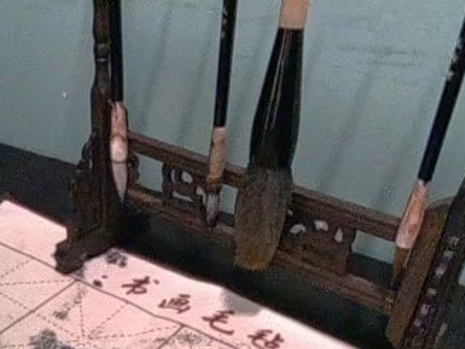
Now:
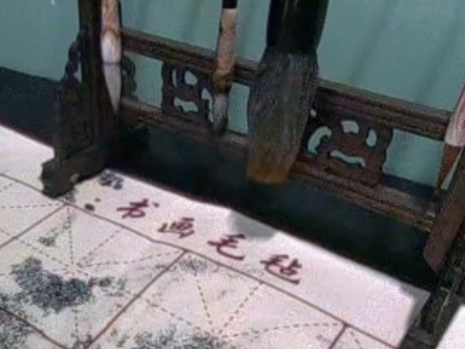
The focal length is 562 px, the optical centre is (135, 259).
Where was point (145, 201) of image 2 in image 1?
[147, 279]
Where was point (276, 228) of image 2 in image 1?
[261, 305]
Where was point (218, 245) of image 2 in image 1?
[211, 320]
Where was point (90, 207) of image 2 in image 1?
[98, 283]
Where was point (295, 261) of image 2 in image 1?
[277, 335]
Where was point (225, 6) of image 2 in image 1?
[216, 125]
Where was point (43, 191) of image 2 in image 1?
[56, 268]
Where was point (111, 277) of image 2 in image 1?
[117, 348]
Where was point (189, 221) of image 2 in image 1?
[186, 298]
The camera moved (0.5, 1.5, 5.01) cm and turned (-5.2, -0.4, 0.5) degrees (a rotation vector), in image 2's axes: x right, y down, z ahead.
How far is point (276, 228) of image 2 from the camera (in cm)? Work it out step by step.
Match in image 1: (261, 305)
Lens distortion: small
Without the rotation = (261, 305) rotated by (5.2, 0.4, -0.5) degrees = (265, 253)
Parallax in y = 253 - 228 = 25 px
Pixels from centre = 253 - 259 = -6 px
Depth = (focal length * move down - pixels from centre * move ahead) / parallax = (562 * 1.5 - (-6) * 5.01) / 25 = (843 - (-30.06)) / 25 = 873.06 / 25 = 34.9 cm
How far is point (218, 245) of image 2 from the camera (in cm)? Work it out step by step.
Match in image 1: (211, 320)
Lens distortion: small
Without the rotation = (211, 320) rotated by (5.2, 0.4, -0.5) degrees = (215, 268)
Parallax in y = 268 - 245 = 23 px
Pixels from centre = 268 - 259 = 9 px
Depth = (focal length * move down - pixels from centre * move ahead) / parallax = (562 * 1.5 - 9 * 5.01) / 23 = (843 - 45.09) / 23 = 797.91 / 23 = 34.7 cm
